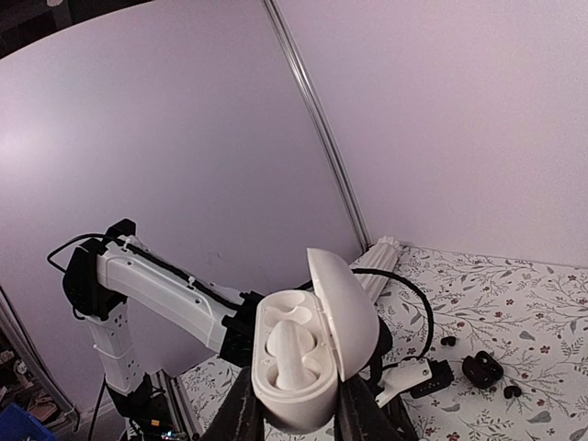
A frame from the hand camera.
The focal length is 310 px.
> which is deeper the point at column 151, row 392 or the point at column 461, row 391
the point at column 151, row 392
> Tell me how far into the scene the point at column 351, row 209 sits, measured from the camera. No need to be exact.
~39 inches
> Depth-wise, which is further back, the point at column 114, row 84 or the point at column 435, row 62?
the point at column 114, row 84
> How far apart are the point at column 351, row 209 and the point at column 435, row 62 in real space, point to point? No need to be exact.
~21 inches
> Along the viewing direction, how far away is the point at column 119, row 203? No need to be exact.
~26 inches
